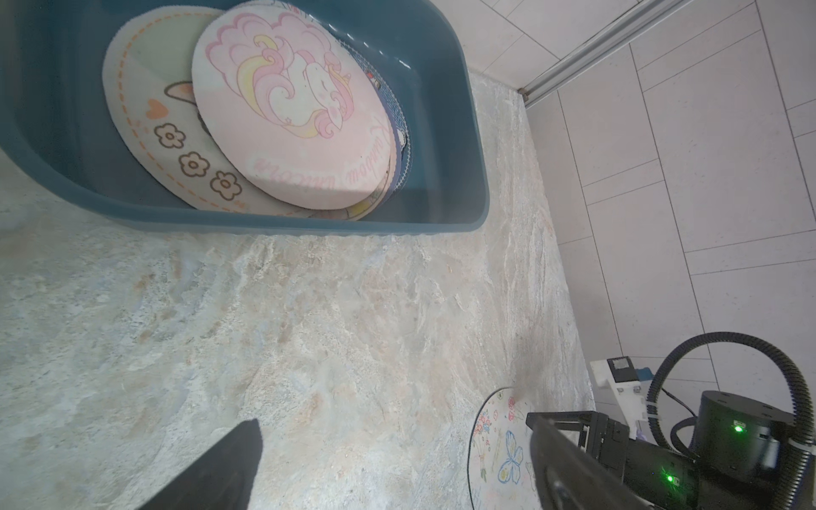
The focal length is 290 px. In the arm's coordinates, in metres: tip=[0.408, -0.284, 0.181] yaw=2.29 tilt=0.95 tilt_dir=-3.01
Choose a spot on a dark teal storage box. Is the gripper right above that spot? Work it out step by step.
Dark teal storage box: pixel (479, 177)
Spot straight below the gripper: (270, 381)
Offset right in the picture ≈ 0.181 m
Offset up in the picture ≈ 0.196 m
Picture right, in the arm's axes = (cos(yaw), sin(yaw)) = (cos(2.29), sin(2.29)) = (-0.659, 0.752)
Picture up, in the arm's axes = (-sin(yaw), cos(yaw)) = (-0.752, -0.659)
Move = offset right × picture right + offset up × picture up = 0.181 × (-0.659, 0.752) + 0.196 × (-0.752, -0.659) = (-0.267, 0.007) m
Target = tip + move = (0.408, -0.284) + (-0.267, 0.007) = (0.141, -0.277) m
Length of the move = √((-0.267)² + 0.007²) = 0.267 m
Lined up (within 0.02 m)? 0.267 ≥ 0.02, so no
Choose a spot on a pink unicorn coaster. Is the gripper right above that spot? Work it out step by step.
Pink unicorn coaster: pixel (287, 109)
Spot straight below the gripper: (270, 381)
Offset right in the picture ≈ -0.017 m, after correcting for the viewing angle (in raw pixels, the point is right of the landing spot)
Offset up in the picture ≈ 0.210 m
Picture right, in the arm's axes = (cos(yaw), sin(yaw)) = (cos(2.29), sin(2.29)) = (-0.659, 0.752)
Picture up, in the arm's axes = (-sin(yaw), cos(yaw)) = (-0.752, -0.659)
Move = offset right × picture right + offset up × picture up = -0.017 × (-0.659, 0.752) + 0.210 × (-0.752, -0.659) = (-0.147, -0.151) m
Target = tip + move = (0.408, -0.284) + (-0.147, -0.151) = (0.261, -0.435) m
Length of the move = √((-0.147)² + (-0.151)²) = 0.211 m
Lined up (within 0.02 m)? 0.211 ≥ 0.02, so no
